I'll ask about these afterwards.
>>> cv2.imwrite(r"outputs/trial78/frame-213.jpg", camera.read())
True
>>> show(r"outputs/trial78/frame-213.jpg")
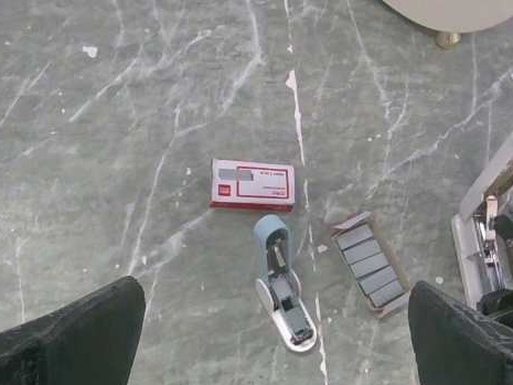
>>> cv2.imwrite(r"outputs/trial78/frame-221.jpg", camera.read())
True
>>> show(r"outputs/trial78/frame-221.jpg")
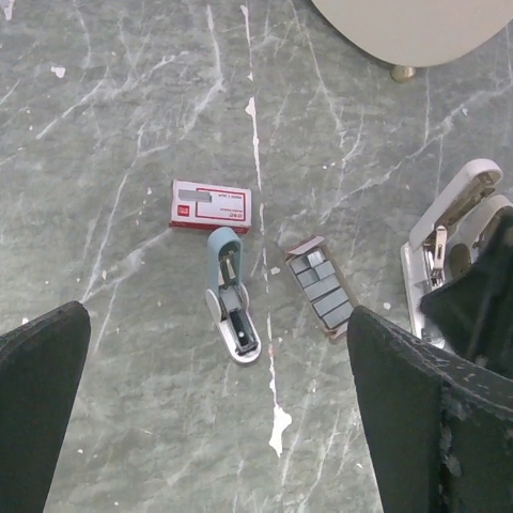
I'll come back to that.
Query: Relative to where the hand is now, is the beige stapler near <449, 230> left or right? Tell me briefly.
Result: Right, judging by the image.
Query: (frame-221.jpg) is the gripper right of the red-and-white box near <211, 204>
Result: Yes.
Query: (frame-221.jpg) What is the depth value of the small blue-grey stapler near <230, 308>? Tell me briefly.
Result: 369 mm or so.
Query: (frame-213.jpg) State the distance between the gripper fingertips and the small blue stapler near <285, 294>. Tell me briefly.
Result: Roughly 220 mm.
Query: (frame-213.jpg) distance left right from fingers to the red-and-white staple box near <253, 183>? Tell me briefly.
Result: Maybe 29 mm left.
